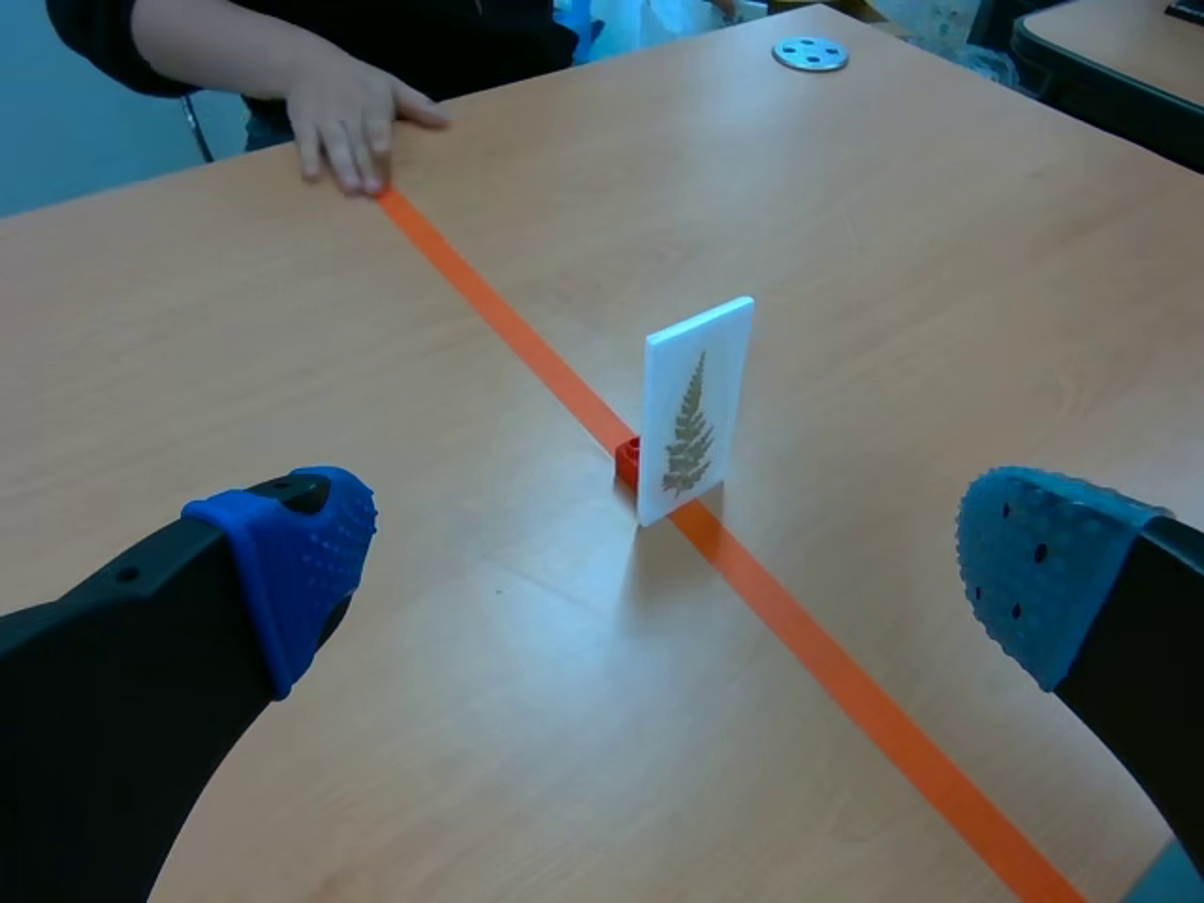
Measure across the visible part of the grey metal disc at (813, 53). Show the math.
Physical size: about 7.5 cm
Endpoints: (774, 53), (847, 53)
Apparent size = 847 - 774 = 73 px
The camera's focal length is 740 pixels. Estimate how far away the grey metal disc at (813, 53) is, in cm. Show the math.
Distance = focal length * physical size / apparent size = 740 * 7.5 / 73 = 76.0 cm
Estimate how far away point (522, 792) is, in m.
0.28
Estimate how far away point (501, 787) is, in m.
0.28
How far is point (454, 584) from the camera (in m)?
0.34
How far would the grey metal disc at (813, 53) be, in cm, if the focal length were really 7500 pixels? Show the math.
Distance = focal length * physical size / apparent size = 7500 * 7.5 / 73 = 770.5 cm
